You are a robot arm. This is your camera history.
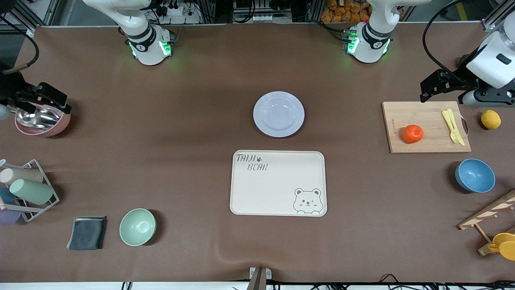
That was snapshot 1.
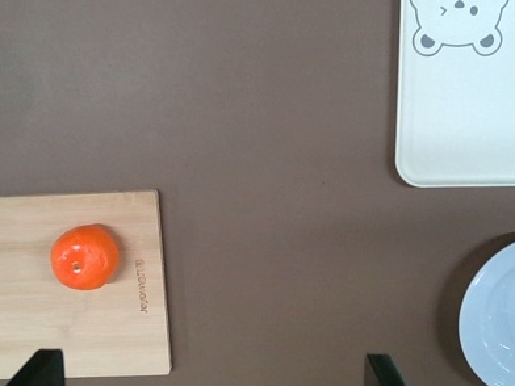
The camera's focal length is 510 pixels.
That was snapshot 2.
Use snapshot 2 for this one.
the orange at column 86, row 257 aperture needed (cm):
8
